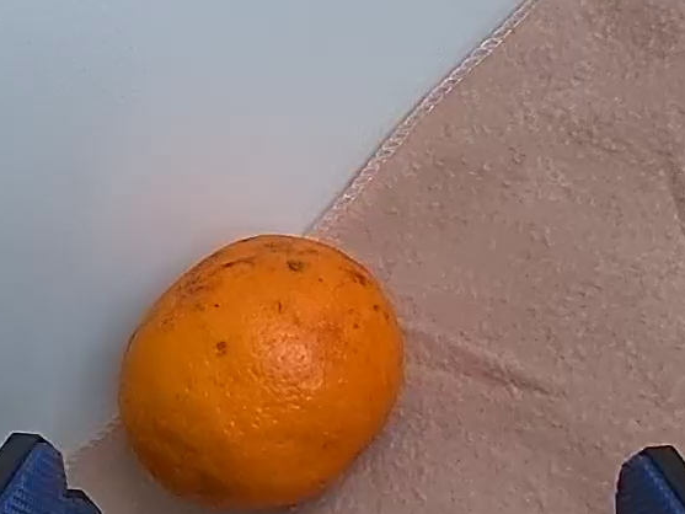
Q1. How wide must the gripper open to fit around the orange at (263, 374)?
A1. about 7.1 centimetres

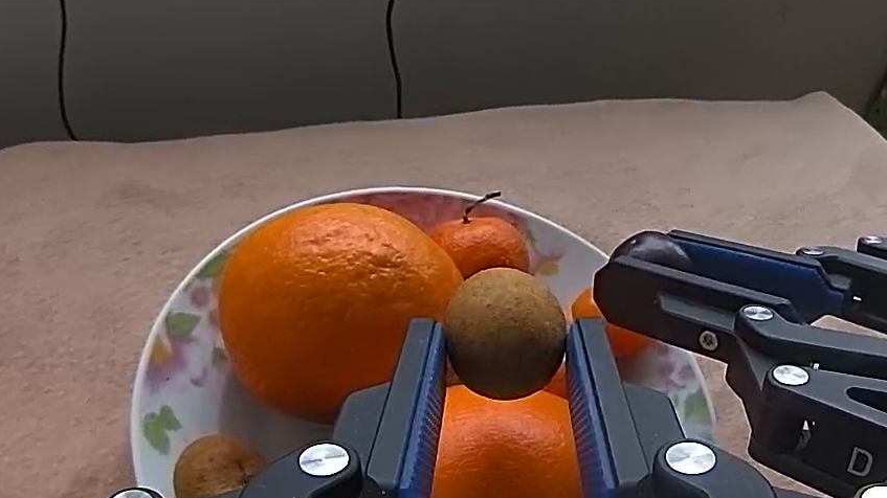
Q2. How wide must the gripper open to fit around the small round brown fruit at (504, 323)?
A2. about 2.3 centimetres

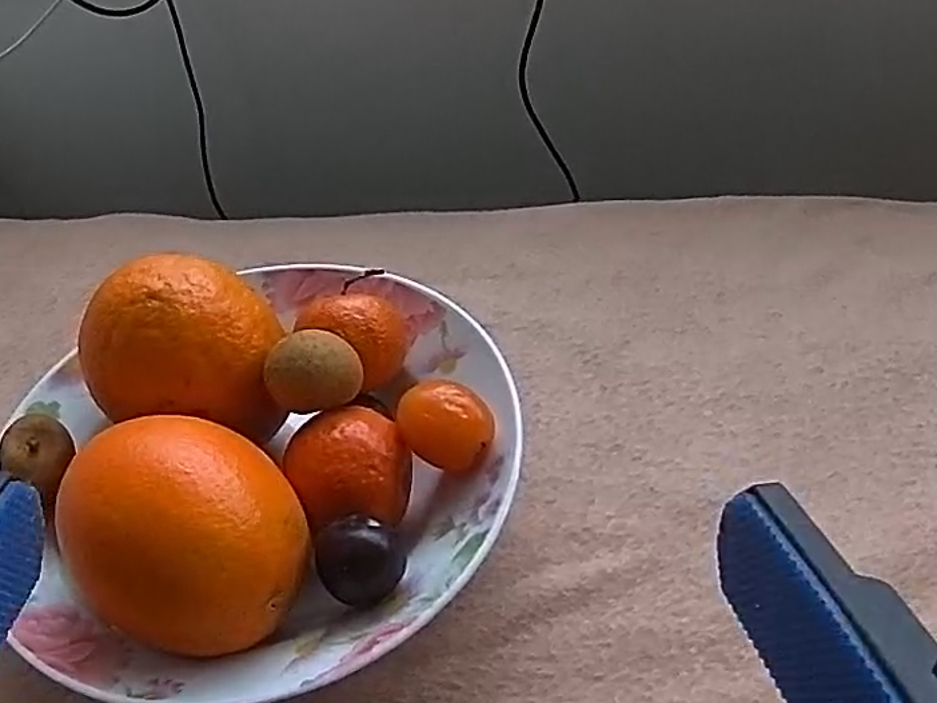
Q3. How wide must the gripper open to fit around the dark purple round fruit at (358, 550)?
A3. about 2.3 centimetres

